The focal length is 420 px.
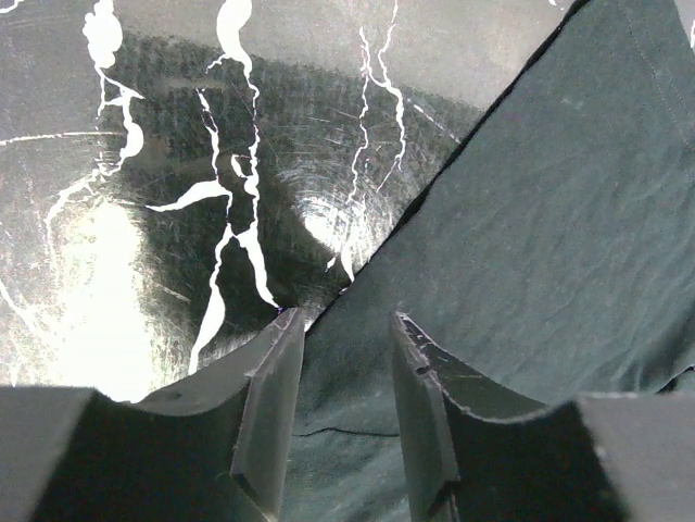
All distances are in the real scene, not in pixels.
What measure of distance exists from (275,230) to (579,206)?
0.427 feet

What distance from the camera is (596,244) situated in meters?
0.190

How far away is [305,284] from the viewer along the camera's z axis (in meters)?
0.149

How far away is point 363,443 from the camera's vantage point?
0.179 meters

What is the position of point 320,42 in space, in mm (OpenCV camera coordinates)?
(-8, -67, 126)

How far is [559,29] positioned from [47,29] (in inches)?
6.36

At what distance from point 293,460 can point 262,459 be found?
0.295ft

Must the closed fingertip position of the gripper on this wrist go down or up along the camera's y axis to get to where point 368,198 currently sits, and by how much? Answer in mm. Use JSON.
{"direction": "up", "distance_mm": 42}

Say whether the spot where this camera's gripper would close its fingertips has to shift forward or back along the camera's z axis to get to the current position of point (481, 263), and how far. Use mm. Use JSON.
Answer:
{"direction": "forward", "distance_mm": 22}

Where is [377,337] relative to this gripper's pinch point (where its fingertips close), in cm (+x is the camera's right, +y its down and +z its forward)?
(1.3, 0.9, 1.6)

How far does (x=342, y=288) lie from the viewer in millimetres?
154

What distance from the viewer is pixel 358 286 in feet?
0.513

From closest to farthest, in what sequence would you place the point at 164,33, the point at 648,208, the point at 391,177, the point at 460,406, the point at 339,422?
1. the point at 460,406
2. the point at 164,33
3. the point at 391,177
4. the point at 339,422
5. the point at 648,208

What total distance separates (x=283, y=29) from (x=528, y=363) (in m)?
0.173

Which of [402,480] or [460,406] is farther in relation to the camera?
[402,480]

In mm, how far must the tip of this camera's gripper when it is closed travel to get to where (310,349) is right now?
19

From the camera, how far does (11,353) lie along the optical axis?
0.123m

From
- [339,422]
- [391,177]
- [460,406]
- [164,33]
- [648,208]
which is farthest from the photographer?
[648,208]

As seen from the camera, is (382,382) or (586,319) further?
(586,319)

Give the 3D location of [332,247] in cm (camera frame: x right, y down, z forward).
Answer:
(-0.6, -0.6, 14.8)

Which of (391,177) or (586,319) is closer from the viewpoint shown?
(391,177)

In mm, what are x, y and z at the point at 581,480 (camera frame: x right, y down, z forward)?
(19, 17, 34)

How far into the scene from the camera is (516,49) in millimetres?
149

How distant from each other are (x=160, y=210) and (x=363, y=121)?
6.9 centimetres

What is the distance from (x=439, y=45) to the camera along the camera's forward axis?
139 millimetres

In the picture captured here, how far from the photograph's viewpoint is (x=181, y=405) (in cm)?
6.5

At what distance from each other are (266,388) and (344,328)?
0.072m
